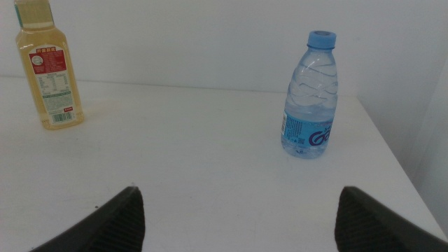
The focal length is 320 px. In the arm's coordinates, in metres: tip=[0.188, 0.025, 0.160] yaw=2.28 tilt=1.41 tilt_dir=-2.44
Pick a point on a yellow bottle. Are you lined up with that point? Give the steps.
Yellow bottle: pixel (49, 77)
Spot straight below the gripper: below the image
Error right in the image ≈ -0.244 m
Error up in the image ≈ 0.324 m
Image right, in the arm's axes = (cos(yaw), sin(yaw)) = (cos(2.28), sin(2.28)) = (-0.651, 0.759)
Image up, in the arm's axes = (-sin(yaw), cos(yaw)) = (-0.759, -0.651)
Move = error right * image right + error up * image up = -0.244 * (-0.651, 0.759) + 0.324 * (-0.759, -0.651) = (-0.087, -0.396) m
Goal = tip + move = (0.188, 0.025) + (-0.087, -0.396) = (0.101, -0.371) m
Length of the move = sqrt((-0.087)^2 + (-0.396)^2) = 0.405 m
Lined up (within 0.02 m)? 0.405 >= 0.02, so no
